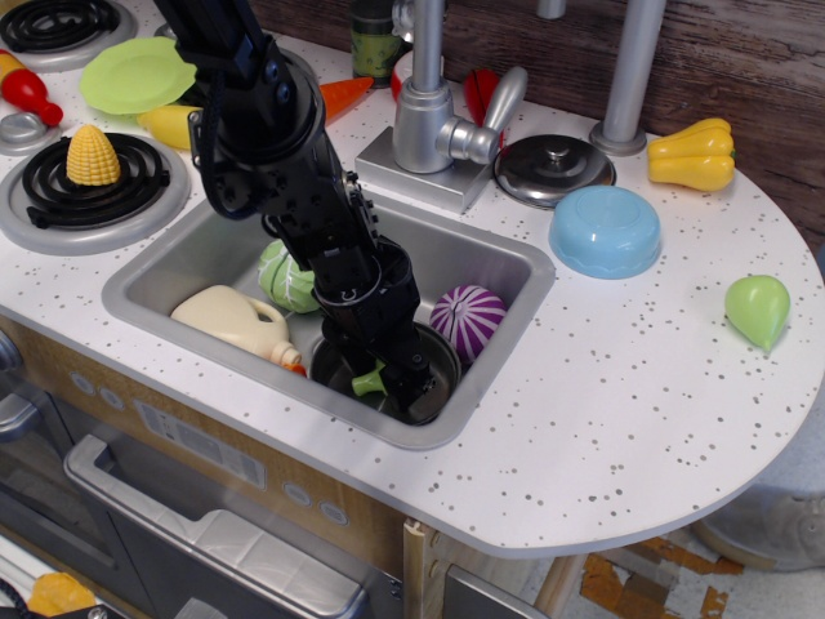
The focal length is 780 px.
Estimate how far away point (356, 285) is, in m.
0.438
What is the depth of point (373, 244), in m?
0.422
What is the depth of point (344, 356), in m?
0.517
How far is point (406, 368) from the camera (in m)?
0.471
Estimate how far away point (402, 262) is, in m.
0.455
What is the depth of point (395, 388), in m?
0.478
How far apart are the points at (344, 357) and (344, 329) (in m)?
0.041
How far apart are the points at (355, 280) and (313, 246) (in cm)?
3.2
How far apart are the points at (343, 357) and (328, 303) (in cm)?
8.6
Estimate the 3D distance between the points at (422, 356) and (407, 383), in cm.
3.1
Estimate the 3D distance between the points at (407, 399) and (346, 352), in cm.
5.1
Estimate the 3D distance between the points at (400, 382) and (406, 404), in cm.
2.7
